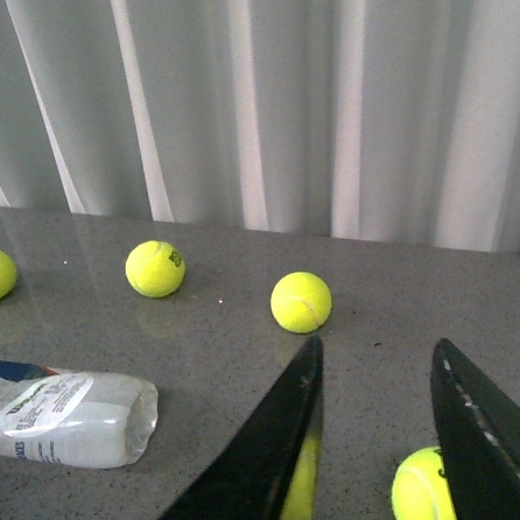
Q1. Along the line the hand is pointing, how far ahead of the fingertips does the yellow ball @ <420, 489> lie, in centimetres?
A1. 11.4

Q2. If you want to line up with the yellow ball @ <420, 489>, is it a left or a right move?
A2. right

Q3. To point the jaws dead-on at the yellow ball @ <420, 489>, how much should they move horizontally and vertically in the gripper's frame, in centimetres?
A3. 5.3 to the right / 23.2 down

